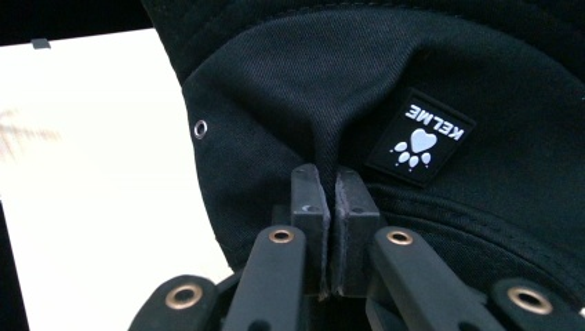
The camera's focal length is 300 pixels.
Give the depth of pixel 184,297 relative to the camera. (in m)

0.058

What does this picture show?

It shows a gripper's jaws closed on a fold of a black fabric hat, with a bright, pale surface to the left.

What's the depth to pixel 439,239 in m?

0.100

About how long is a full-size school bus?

About 11 to 12 metres

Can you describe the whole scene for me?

A dark gripper with two jaws is pinching a fold of a black fabric hat. The hat has a small patch with white lettering and a paw print, plus a metal eyelet. A bright, pale surface shows on the left, with darkness around its edges.

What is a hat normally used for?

It is worn on the head for shade, warmth or style.

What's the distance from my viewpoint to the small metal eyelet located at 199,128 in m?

0.134

